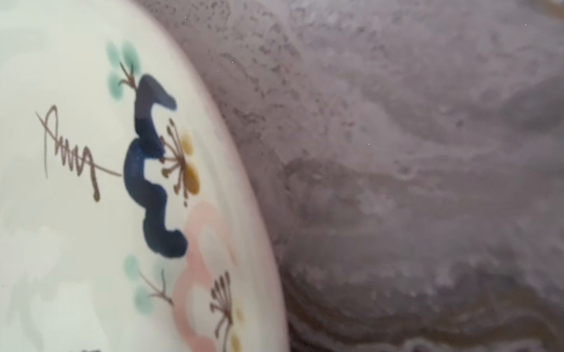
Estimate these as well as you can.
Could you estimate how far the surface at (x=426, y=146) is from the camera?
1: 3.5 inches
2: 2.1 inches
1

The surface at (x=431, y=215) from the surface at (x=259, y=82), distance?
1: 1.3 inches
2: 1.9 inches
2

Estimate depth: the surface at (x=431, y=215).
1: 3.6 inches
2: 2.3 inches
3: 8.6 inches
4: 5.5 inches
1

